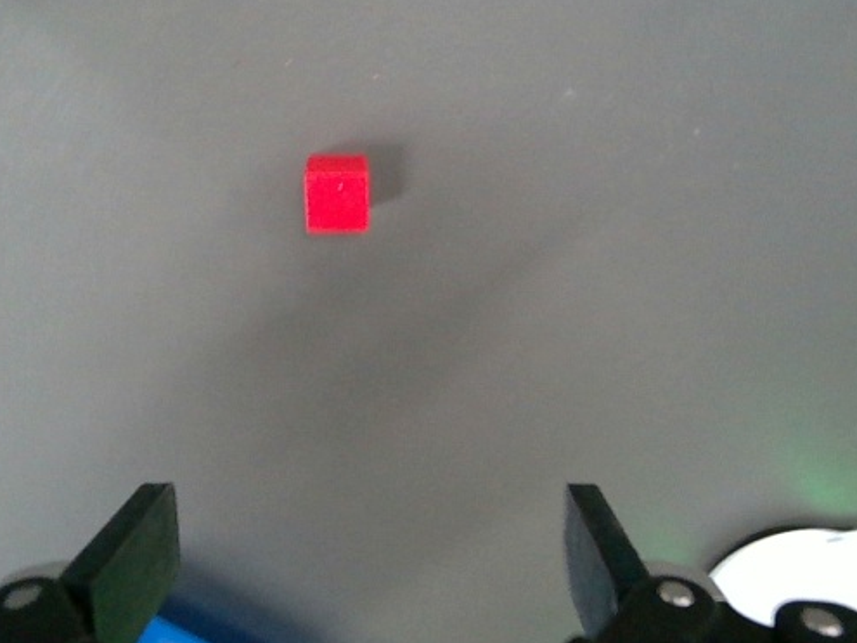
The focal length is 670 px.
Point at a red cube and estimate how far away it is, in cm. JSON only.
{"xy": [336, 179], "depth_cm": 35.7}
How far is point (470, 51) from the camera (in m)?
0.37
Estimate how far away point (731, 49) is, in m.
0.38
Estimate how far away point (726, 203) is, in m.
0.42
